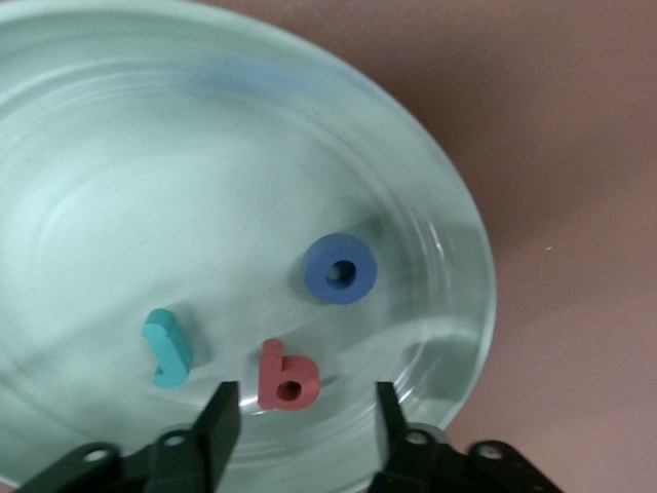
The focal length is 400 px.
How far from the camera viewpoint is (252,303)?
146 mm

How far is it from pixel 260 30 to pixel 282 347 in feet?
0.364

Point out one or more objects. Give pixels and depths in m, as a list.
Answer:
- green plate (154, 184): 0.122 m

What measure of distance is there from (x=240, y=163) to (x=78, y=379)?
0.112 meters

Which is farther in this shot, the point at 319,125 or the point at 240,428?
the point at 240,428

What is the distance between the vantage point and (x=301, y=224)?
0.131 m

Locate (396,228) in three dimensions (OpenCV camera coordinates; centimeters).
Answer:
(2.1, -0.7, 13.0)

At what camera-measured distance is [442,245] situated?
12.3 centimetres

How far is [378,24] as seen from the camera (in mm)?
108

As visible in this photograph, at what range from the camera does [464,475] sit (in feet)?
0.345

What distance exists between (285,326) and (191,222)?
52 millimetres

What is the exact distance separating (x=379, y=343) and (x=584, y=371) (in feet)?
0.337

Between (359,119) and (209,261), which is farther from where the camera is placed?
(209,261)

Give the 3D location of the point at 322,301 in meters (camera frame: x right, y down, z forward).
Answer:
(-0.003, 0.019, 0.147)

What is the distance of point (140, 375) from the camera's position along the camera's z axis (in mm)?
158

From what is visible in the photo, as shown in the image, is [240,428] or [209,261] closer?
[209,261]

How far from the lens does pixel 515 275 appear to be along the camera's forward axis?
152 mm

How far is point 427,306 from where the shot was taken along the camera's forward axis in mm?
140
